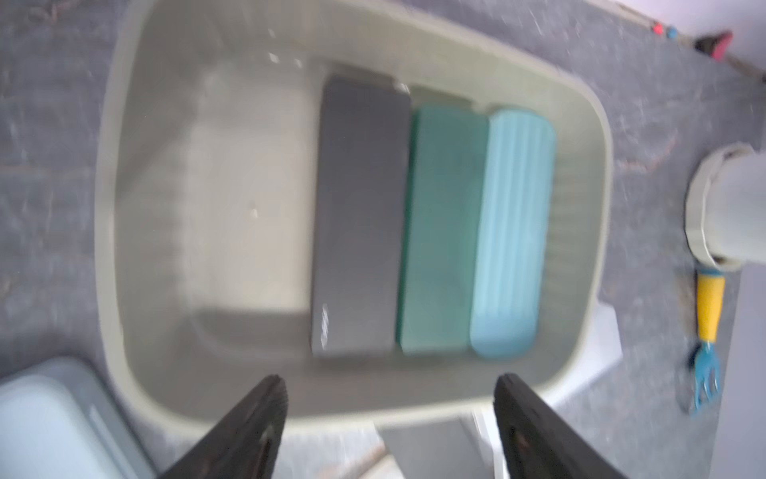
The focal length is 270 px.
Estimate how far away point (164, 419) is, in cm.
15.6
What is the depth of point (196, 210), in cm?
20.2
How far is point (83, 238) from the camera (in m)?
0.185
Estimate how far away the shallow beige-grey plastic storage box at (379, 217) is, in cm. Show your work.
Real span ≈ 35.3 cm
Opposite edges: (95, 217), (606, 217)
Span in the image = 606 − 95 = 511 px
Distance from the camera = focal length × real span / span in the image = 270 × 35.3 / 511 = 18.7 cm
